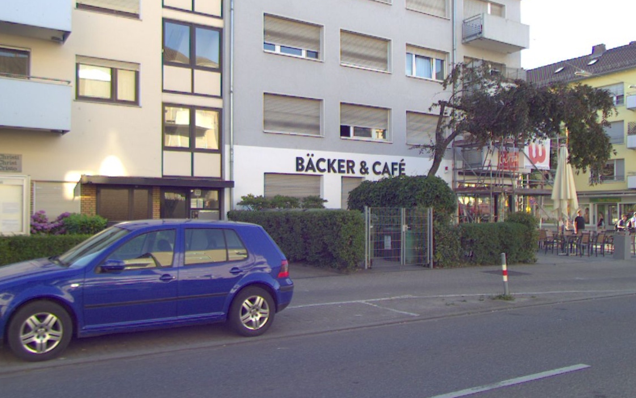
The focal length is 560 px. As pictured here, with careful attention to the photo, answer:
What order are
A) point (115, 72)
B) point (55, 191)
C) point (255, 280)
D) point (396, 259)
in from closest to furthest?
point (255, 280), point (396, 259), point (55, 191), point (115, 72)

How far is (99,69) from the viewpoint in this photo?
57.7 feet

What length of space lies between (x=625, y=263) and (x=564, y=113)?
191 inches

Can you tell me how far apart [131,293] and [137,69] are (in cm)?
1323

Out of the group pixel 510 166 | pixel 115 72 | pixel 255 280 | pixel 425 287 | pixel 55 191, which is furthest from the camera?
pixel 510 166

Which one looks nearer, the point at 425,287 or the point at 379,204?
the point at 425,287

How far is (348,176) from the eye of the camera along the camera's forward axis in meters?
22.7

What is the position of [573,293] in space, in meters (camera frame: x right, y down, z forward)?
(4.82, 1.72, 10.77)

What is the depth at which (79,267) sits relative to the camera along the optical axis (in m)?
6.10

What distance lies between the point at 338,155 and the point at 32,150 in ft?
36.2

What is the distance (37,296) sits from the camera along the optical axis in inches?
236

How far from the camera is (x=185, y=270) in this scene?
6.68m

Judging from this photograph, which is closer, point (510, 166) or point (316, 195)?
point (316, 195)

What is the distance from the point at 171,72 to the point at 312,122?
5.80 meters

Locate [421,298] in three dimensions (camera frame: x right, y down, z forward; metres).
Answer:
(1.82, 1.70, 10.02)

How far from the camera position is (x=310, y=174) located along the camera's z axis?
2174cm

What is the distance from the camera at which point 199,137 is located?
69.1 feet

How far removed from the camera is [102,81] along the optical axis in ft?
57.9

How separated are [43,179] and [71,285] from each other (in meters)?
11.9

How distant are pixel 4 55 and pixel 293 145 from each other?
33.5ft

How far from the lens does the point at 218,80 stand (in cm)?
1960

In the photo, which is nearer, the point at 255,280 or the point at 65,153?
the point at 255,280

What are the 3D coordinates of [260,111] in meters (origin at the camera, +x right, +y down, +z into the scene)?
(-2.14, -3.09, 20.44)
